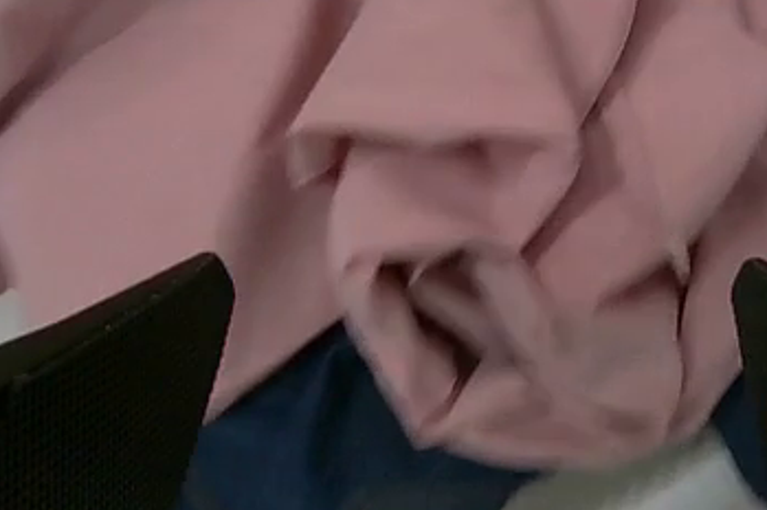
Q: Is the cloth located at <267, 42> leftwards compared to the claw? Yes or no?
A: yes
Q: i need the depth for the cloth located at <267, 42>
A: about 32.3 centimetres
